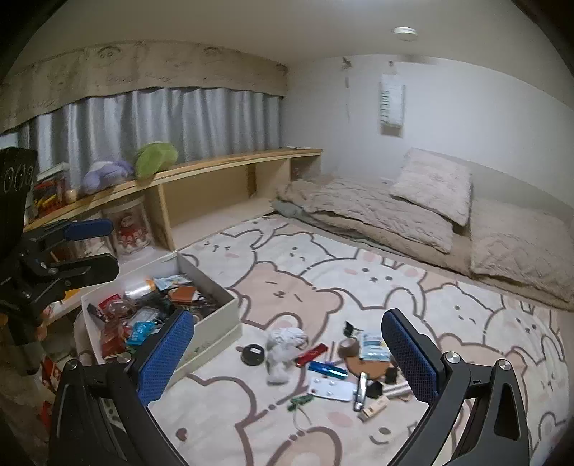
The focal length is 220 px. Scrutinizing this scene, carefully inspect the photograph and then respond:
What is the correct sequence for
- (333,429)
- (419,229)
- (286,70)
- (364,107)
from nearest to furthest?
(333,429)
(419,229)
(364,107)
(286,70)

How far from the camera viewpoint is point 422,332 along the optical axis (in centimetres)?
45.8

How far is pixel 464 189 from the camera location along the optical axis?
2.446 feet

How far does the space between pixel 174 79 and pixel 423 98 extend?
1251 millimetres

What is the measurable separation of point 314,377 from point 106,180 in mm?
698

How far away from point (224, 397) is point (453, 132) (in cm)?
139.0

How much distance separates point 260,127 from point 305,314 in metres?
1.168

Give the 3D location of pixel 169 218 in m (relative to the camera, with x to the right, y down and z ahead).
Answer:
(-0.558, -0.134, 0.928)

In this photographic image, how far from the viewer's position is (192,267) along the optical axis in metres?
0.524

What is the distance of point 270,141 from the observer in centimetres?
137.1

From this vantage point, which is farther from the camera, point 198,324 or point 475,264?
point 475,264

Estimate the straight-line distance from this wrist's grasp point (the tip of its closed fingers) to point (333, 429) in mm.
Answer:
320

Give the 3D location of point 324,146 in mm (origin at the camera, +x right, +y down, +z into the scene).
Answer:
(227, -649, 1315)

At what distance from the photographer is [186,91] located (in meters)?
0.808

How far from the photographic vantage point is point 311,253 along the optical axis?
816 millimetres

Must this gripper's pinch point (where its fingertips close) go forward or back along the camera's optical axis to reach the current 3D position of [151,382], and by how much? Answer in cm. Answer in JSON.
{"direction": "back", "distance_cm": 6.8}

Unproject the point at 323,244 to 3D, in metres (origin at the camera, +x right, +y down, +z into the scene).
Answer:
(0.138, -0.009, 0.869)

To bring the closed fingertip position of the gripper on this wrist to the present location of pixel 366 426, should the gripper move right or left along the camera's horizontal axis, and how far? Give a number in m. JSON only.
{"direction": "right", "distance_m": 0.135}

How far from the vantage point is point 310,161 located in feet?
4.573

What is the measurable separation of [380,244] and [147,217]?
36.20 inches

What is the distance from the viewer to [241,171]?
1.207 metres

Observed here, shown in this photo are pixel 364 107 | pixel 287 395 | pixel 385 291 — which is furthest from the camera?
pixel 364 107

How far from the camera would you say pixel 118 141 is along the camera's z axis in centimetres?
65.2

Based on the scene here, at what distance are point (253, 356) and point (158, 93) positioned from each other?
3.582 ft

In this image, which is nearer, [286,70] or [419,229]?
[419,229]

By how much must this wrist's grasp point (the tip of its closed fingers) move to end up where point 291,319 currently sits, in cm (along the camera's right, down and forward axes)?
(0.6, 14.9, 41.3)

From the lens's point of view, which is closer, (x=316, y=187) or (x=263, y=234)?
(x=263, y=234)
